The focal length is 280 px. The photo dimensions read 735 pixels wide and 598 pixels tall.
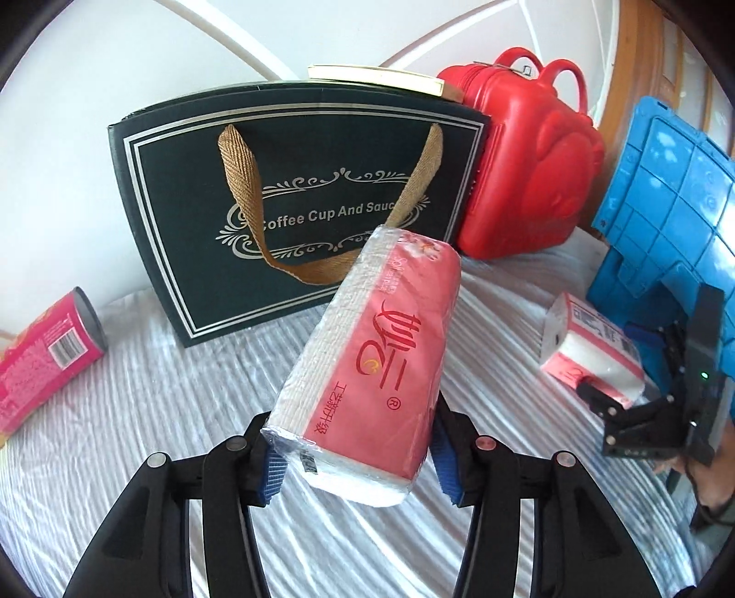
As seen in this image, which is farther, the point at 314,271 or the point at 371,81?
the point at 314,271

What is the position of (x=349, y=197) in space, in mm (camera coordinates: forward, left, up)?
(186, 9, 82)

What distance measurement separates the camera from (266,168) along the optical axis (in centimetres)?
14.1

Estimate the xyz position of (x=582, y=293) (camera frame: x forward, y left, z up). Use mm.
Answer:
(336, -334, 32)

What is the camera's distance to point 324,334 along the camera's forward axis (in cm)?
9.4

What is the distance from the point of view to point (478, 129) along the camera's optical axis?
0.633ft

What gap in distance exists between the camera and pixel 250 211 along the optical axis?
137 mm

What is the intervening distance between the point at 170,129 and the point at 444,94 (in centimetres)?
16.6

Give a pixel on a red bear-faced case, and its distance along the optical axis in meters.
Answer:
[528, 161], 0.214 meters

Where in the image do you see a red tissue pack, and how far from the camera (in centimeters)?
(391,350), 9.0 centimeters

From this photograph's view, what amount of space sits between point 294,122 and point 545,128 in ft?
0.77

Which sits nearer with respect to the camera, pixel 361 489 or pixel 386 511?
pixel 361 489

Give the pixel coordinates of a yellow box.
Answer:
[377, 78]

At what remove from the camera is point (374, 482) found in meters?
0.07

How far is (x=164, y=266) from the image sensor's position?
0.487ft

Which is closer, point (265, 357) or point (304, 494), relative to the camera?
point (304, 494)

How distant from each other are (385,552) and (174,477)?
134 millimetres

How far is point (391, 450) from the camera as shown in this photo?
0.231 feet

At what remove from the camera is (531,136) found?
0.634 ft

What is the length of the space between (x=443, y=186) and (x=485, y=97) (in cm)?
10.9

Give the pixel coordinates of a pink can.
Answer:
(42, 358)
